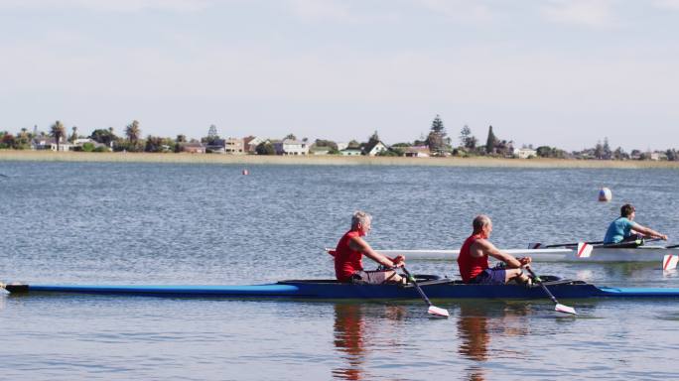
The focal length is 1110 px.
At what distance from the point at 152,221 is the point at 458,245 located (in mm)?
12422

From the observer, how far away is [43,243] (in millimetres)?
29969

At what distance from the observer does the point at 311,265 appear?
1027 inches

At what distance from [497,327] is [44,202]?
131 feet

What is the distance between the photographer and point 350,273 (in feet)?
57.2

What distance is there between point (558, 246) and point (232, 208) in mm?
25980

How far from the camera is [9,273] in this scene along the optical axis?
2278 cm

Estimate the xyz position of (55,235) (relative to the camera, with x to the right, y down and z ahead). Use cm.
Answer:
(-841, 134, 3281)

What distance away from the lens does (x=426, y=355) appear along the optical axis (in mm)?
13562

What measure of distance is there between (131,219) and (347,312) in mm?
25100

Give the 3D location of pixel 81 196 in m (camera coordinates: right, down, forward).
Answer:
(-13.58, 0.34, 58.50)

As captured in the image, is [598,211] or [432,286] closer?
[432,286]

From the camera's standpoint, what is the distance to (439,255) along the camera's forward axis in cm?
2550

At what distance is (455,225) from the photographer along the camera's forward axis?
4181 centimetres

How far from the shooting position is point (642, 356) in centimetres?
1367

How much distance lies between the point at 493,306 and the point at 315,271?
8.06m

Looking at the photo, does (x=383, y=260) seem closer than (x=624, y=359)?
No

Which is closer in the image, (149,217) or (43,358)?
(43,358)

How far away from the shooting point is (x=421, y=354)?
1362cm

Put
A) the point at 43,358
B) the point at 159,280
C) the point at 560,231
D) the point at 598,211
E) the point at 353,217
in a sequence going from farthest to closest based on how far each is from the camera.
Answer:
the point at 598,211 > the point at 560,231 > the point at 159,280 > the point at 353,217 > the point at 43,358

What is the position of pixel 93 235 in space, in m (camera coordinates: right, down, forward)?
(-7.35, 1.35, 33.19)

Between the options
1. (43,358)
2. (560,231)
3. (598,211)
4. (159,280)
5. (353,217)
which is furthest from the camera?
(598,211)

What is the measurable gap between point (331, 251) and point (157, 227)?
20327 millimetres
